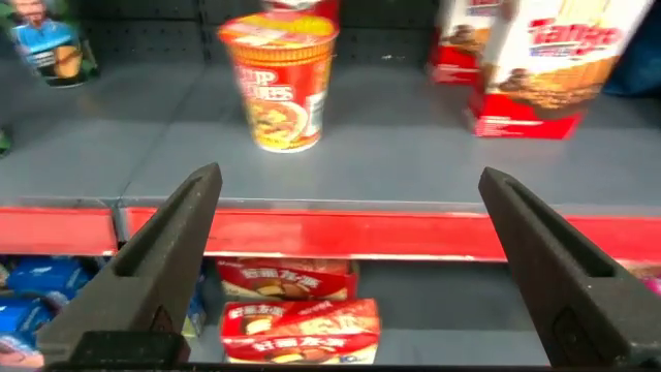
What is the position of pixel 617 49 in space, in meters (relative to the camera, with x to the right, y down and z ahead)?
(0.247, -0.117, 0.289)

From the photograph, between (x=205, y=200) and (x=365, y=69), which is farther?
(x=365, y=69)

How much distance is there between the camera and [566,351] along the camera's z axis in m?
0.078

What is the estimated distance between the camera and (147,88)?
43.6 centimetres

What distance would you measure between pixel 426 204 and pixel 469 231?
0.134ft

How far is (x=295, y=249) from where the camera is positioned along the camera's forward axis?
0.278 metres

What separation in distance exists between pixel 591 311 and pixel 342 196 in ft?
0.706

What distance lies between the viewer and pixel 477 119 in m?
0.346

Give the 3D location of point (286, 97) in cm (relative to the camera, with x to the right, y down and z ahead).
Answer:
(-3.7, -7.4, 28.7)

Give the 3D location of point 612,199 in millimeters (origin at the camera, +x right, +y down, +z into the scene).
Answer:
(238, 13, 282)

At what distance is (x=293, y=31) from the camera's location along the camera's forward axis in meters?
0.281

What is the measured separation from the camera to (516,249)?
10.1cm

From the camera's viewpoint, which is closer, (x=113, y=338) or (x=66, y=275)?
(x=113, y=338)

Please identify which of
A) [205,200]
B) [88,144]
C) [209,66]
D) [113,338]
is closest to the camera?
[113,338]

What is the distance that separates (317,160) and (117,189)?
176 mm

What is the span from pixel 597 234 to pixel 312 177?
24.1 cm

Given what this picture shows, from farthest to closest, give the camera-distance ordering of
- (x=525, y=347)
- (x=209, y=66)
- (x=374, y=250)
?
(x=525, y=347) → (x=209, y=66) → (x=374, y=250)

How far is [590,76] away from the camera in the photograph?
305mm

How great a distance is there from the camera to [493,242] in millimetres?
274

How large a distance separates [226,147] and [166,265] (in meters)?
0.271

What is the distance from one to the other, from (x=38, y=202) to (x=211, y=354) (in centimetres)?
40.9

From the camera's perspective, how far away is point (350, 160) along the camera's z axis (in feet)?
1.051

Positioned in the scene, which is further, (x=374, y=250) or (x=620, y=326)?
(x=374, y=250)
